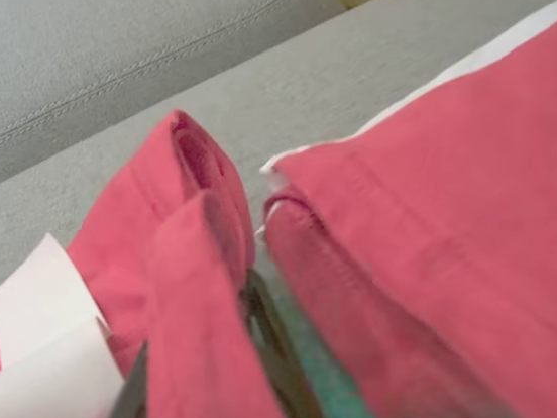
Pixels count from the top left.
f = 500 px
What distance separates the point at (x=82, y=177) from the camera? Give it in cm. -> 23.3 centimeters
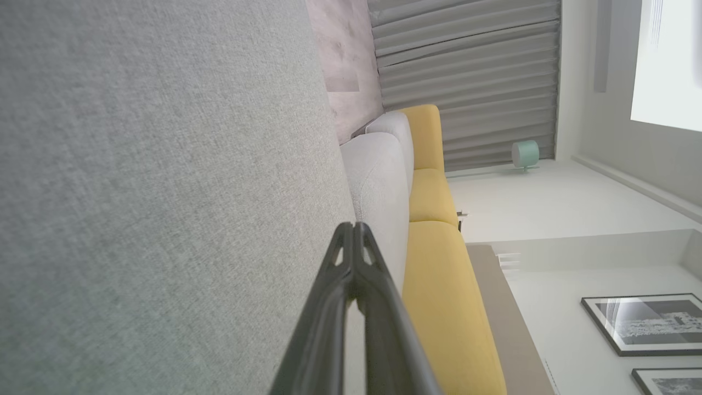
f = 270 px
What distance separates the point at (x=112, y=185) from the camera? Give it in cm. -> 9.6 centimeters
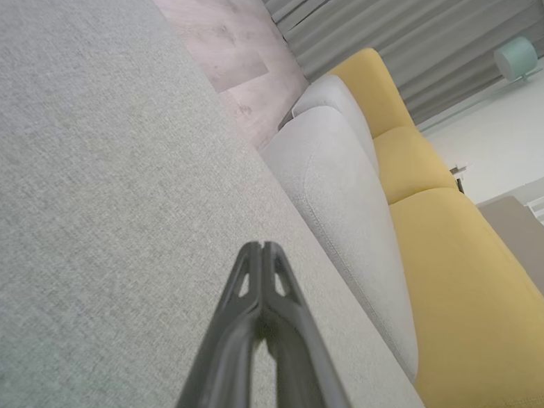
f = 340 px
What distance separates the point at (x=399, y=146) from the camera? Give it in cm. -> 226.8 centimeters
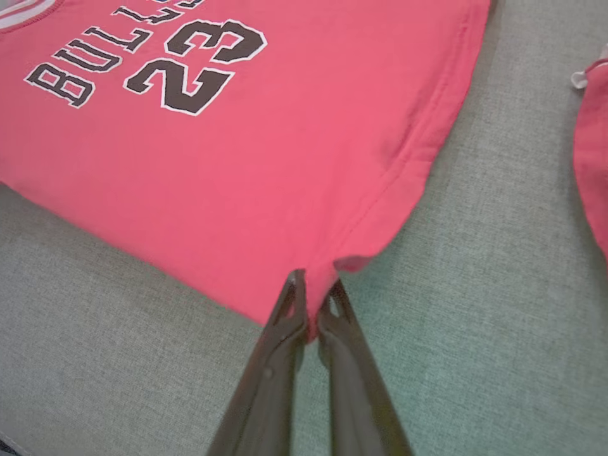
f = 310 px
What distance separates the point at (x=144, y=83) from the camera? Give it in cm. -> 21.9 centimeters
